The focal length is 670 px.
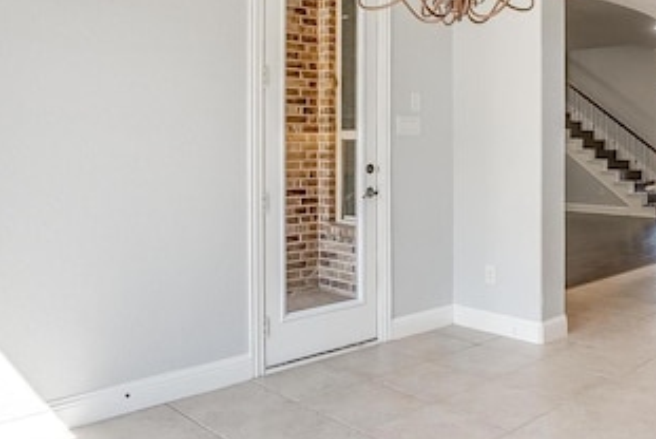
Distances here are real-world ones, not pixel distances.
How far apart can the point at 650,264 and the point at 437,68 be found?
382cm

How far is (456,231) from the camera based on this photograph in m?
4.57

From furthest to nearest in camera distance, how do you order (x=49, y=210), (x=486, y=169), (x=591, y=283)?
(x=591, y=283) → (x=486, y=169) → (x=49, y=210)

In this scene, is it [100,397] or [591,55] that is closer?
[100,397]

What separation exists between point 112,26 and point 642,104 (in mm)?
11211

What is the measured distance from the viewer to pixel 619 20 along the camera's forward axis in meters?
8.87

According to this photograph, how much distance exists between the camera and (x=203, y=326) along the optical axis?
353cm

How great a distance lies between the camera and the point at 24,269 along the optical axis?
3011mm

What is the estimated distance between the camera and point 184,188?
3379 millimetres

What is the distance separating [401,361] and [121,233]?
1.69 m

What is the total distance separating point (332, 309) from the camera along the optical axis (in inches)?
159

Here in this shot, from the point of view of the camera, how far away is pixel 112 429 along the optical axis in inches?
125

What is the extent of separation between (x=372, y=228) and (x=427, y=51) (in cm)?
122

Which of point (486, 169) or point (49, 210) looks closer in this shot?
point (49, 210)

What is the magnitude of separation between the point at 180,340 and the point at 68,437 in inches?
24.1

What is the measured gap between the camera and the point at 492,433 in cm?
290

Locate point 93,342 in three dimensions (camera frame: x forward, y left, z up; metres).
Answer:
(3.22, 1.01, -0.53)

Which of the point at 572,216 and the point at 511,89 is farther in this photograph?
the point at 572,216

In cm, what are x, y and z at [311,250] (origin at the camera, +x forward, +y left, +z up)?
(399, 8, -17)

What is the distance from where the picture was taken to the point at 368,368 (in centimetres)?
382

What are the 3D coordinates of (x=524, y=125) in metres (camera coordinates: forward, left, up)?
(4.06, -1.23, 0.59)

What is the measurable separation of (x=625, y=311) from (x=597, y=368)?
142 cm

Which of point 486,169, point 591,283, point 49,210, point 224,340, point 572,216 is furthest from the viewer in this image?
point 572,216
